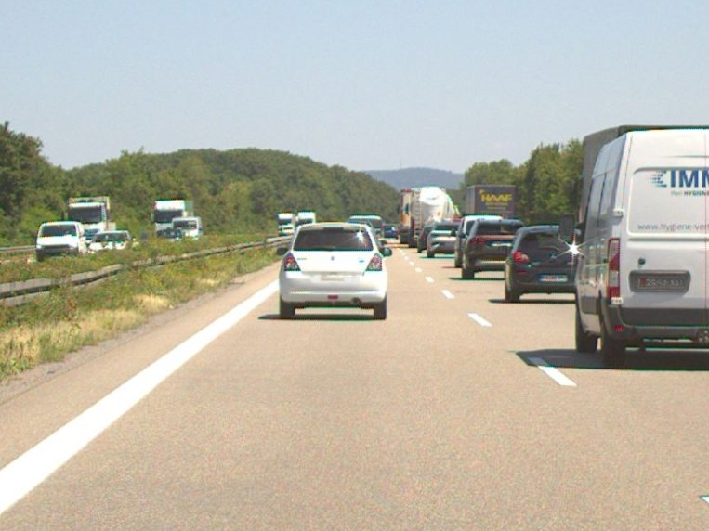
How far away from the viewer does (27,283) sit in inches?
1532

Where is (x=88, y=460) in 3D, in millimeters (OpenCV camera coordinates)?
(-1689, 1237, 20258)

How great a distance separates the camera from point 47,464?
1988 cm

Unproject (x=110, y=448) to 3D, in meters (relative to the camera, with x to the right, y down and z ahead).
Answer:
(-1.60, 1.19, 20.90)

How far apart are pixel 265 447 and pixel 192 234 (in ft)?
170

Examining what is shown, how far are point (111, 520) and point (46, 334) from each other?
857 inches

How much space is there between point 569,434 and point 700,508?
18.7ft

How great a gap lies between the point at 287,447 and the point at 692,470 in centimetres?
289

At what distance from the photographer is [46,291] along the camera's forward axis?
41353mm

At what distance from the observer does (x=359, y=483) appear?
18.5 metres

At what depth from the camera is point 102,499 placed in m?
17.4

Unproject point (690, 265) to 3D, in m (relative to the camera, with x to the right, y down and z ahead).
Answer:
(3.32, 0.00, 31.39)

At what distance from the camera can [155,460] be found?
2007cm

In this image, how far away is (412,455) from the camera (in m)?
20.8

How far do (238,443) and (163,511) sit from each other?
507 centimetres

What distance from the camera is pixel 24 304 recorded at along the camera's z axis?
126 ft

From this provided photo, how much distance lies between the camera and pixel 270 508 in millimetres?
16932
